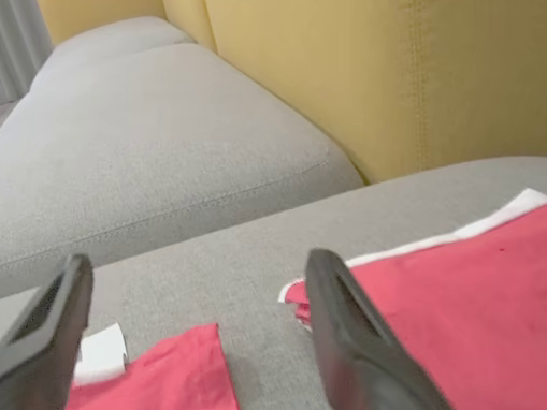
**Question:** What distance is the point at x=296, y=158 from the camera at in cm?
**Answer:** roughly 61.3 cm

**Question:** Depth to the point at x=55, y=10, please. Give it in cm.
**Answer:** roughly 252.7 cm

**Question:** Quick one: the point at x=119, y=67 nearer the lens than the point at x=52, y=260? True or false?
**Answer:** false

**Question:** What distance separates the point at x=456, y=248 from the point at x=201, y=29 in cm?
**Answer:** roughly 150.1 cm

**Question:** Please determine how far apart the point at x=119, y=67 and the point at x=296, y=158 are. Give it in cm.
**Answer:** roughly 83.4 cm

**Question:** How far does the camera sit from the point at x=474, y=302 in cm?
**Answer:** roughly 22.5 cm

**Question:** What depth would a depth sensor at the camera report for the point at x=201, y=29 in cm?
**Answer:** roughly 163.1 cm

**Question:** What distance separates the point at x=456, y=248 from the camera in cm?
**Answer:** roughly 27.5 cm

